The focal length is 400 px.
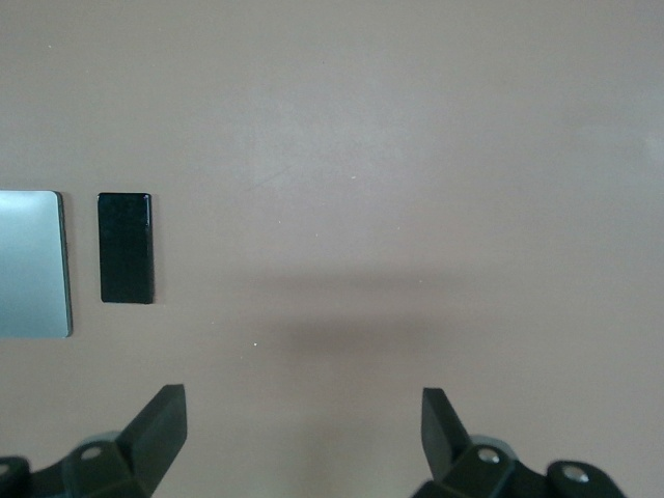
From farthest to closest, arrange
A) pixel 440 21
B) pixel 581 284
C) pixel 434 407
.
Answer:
pixel 581 284 → pixel 440 21 → pixel 434 407

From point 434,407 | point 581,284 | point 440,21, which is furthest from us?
point 581,284

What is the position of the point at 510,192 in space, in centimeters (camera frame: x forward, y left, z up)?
(56.0, -24.7, 8.2)

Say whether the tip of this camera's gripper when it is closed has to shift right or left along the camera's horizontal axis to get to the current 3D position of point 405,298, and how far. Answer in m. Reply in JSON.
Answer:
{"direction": "right", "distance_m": 0.112}

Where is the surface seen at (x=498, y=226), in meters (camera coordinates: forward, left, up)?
(0.566, -0.232, 0.034)

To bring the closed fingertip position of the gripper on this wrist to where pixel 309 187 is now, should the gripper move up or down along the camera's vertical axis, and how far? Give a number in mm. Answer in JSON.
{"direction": "up", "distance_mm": 148}

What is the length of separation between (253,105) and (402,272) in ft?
1.015

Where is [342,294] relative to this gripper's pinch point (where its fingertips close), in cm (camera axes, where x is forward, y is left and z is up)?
(41.4, -2.3, -0.3)

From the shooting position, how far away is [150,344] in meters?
0.586

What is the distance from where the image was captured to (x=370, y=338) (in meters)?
0.585

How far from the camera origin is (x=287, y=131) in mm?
549

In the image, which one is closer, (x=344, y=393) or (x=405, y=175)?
(x=405, y=175)

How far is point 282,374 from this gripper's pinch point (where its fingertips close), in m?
0.450

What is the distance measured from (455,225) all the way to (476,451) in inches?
19.12

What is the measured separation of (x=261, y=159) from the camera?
1.818 ft

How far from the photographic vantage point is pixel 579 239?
22.37 inches

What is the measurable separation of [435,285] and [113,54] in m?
0.544

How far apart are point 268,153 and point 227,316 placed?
0.790 feet

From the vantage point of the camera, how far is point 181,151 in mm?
552

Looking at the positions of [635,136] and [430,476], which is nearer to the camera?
[635,136]

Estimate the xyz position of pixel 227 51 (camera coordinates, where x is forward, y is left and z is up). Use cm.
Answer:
(53.6, 14.4, 26.8)

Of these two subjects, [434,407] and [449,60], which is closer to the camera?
[434,407]

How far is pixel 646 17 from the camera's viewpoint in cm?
53.0

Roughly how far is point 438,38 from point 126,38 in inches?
16.48

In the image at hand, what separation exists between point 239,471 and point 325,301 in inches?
11.75

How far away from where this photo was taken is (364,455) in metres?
0.608

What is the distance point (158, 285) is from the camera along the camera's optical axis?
22.66 inches
